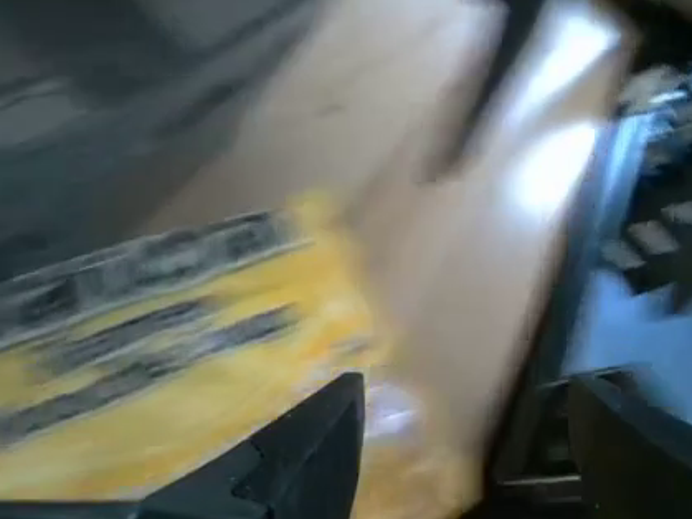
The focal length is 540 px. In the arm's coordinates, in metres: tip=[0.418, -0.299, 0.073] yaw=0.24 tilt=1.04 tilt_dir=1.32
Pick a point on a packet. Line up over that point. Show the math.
Packet: at (96, 342)
Going straight down, the gripper lands at: (298, 457)
Offset right in the image ≈ -0.060 m
Offset up in the image ≈ 0.022 m
Image right, in the arm's axes = (cos(yaw), sin(yaw)) = (cos(0.24), sin(0.24)) = (0.971, 0.238)
Image up, in the arm's axes = (-sin(yaw), cos(yaw)) = (-0.238, 0.971)
Move = offset right * image right + offset up * image up = -0.060 * (0.971, 0.238) + 0.022 * (-0.238, 0.971) = (-0.063, 0.007) m
New position = tip + move = (0.418, -0.299) + (-0.063, 0.007) = (0.355, -0.292) m
Distance to move = sqrt((-0.063)^2 + 0.007^2) = 0.063 m
Lined up before moving (within 0.02 m)? 0.063 >= 0.02, so no
